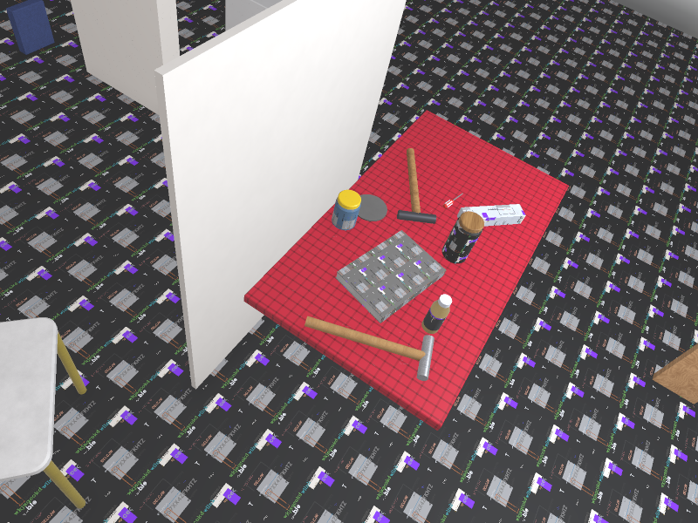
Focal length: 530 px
The jar @ (346, 210) has a depth from the camera of 4.6ft.
The coaster @ (372, 208) has a depth from the camera of 5.1ft.
The bottle @ (436, 314) has a depth from the camera of 4.1ft.
The hammer @ (414, 195) has a depth from the camera of 5.2ft.
The point at (361, 218) has a depth from the camera of 5.0ft.
The point at (371, 286) has a depth from the camera of 4.4ft.
